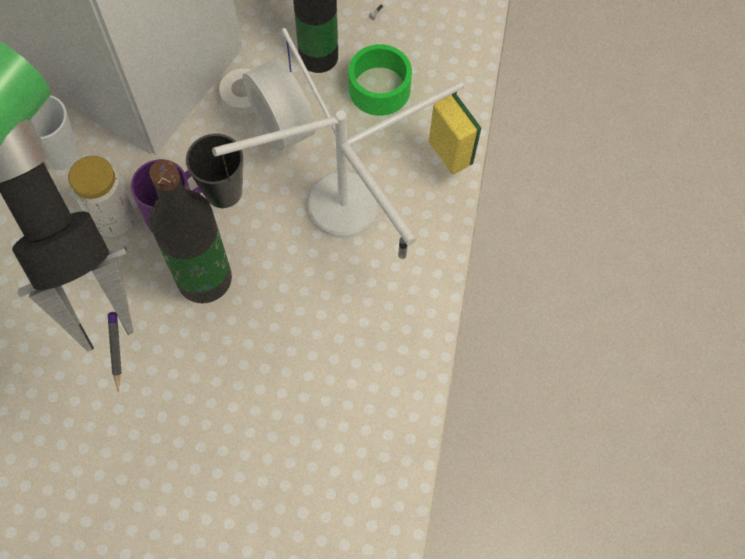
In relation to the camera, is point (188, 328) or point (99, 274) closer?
point (99, 274)

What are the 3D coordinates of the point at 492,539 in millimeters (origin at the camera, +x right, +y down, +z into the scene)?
(245, 530, 2007)

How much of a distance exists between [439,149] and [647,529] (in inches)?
42.44

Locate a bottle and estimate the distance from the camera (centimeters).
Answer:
(188, 237), 115.0 centimeters

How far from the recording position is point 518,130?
7.786ft

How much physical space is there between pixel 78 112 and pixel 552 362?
1.168 meters

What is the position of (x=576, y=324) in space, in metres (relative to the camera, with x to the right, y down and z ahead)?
(0.453, 0.101, 2.185)

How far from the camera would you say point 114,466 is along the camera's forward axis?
1245 millimetres

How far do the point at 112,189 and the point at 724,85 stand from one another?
171.1cm

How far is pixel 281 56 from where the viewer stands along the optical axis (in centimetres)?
148.3

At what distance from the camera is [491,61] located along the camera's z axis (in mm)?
1484

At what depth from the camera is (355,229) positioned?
1.360 meters

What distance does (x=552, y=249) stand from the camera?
225.4cm

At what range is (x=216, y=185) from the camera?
3.802 ft

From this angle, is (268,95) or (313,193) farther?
(313,193)

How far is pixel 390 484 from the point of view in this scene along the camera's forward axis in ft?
4.071

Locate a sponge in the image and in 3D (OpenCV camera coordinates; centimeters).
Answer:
[454, 133], at (10.5, -18.6, 125.9)

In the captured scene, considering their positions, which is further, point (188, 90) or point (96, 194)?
point (188, 90)

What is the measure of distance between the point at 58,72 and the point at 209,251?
0.369 m
